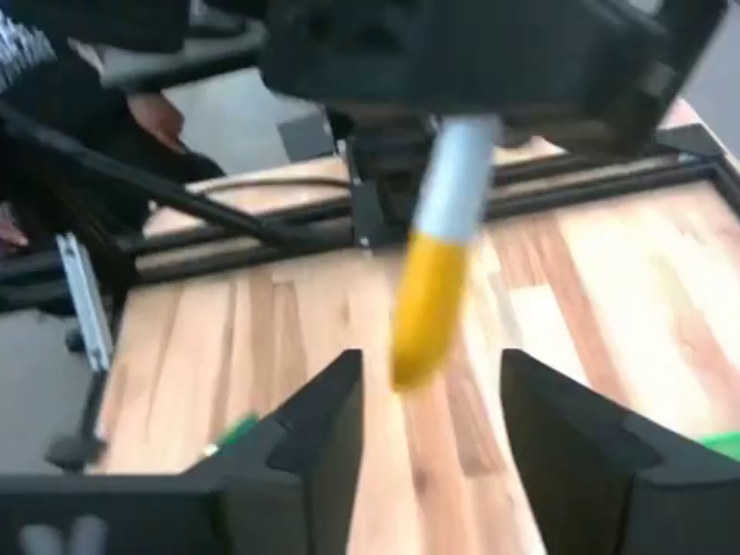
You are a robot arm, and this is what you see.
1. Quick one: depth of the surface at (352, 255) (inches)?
23.6 in
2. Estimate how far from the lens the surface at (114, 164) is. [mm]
494 mm
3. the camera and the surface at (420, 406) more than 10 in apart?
Yes
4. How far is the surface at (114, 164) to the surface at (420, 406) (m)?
0.379 m
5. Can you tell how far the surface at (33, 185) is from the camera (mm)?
487 mm
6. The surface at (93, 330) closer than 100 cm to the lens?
Yes
